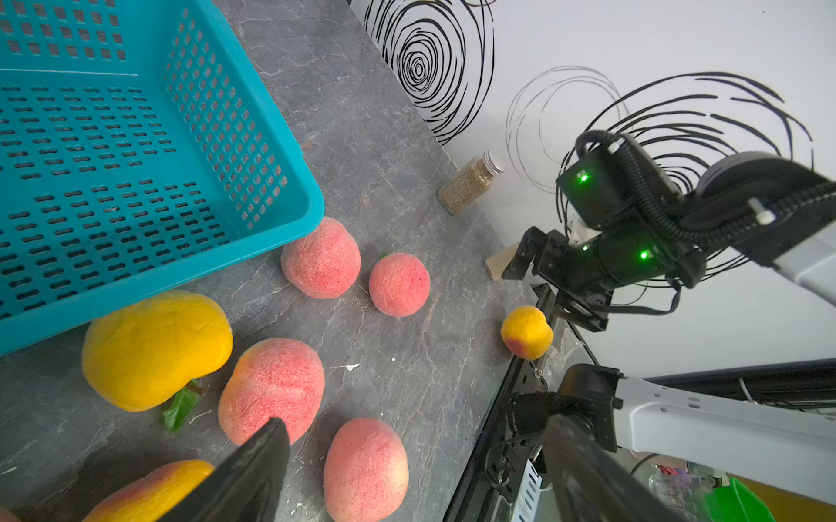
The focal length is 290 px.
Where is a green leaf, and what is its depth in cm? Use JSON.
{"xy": [175, 416], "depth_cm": 21.3}
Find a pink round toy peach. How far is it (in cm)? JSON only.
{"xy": [399, 281], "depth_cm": 32.3}
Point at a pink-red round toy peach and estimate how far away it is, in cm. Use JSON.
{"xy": [277, 381], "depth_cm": 21.0}
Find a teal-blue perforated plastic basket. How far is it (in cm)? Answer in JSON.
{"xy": [158, 180], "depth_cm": 26.7}
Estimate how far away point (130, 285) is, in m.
0.153
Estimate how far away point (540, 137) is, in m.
0.546
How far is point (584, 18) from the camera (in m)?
0.446
